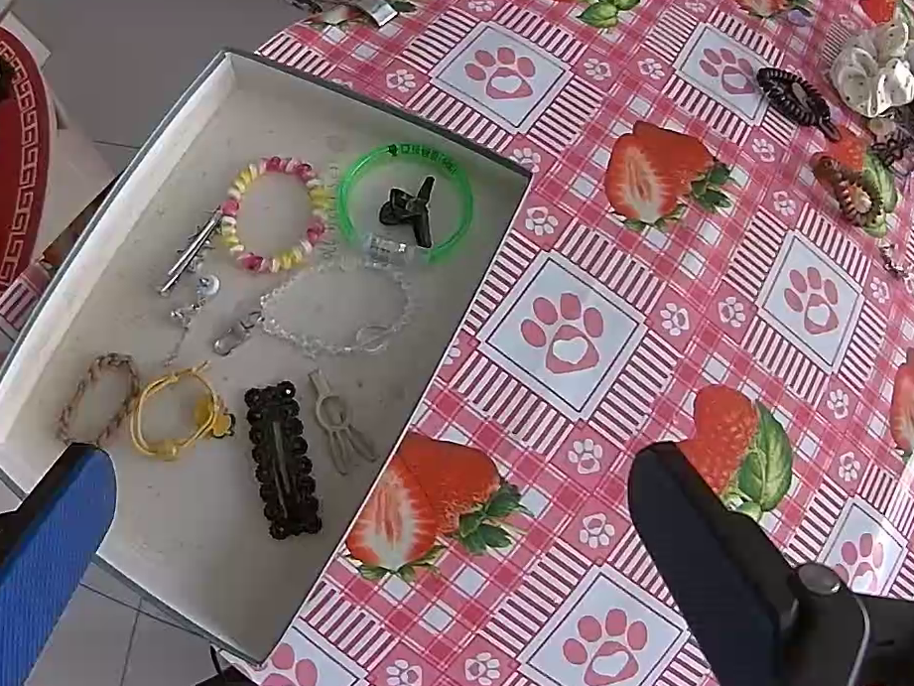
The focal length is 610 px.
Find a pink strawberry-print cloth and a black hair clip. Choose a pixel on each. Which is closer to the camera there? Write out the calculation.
Pink strawberry-print cloth: pixel (548, 653), depth ≈ 26.6 cm
Black hair clip: pixel (284, 469), depth ≈ 29.8 cm
Depths: 26.6 < 29.8
Closer: pink strawberry-print cloth
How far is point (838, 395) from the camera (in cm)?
29.3
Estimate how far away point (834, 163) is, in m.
0.326
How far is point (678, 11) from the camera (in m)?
0.397
